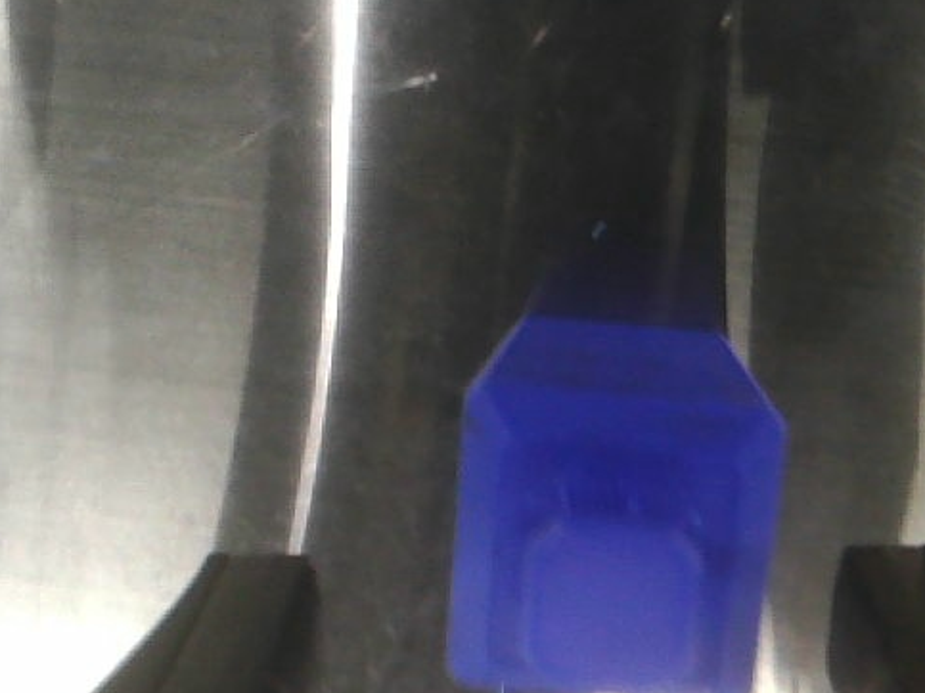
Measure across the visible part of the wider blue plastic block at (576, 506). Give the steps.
Actual size ≈ 4.2 cm
Endpoints: (460, 498), (773, 520)
Size in the image = √((773 − 460)² + (520 − 498)²) = 314 px
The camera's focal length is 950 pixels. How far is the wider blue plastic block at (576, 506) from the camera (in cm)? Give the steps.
Distance from the camera = focal length × actual size ÷ size in the image = 950 × 4.2 ÷ 314 = 12.7 cm
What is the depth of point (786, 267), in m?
0.20
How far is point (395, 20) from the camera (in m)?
0.19
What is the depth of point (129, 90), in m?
0.19
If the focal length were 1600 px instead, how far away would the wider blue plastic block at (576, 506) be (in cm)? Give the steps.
Distance from the camera = focal length × actual size ÷ size in the image = 1600 × 4.2 ÷ 314 = 21.4 cm
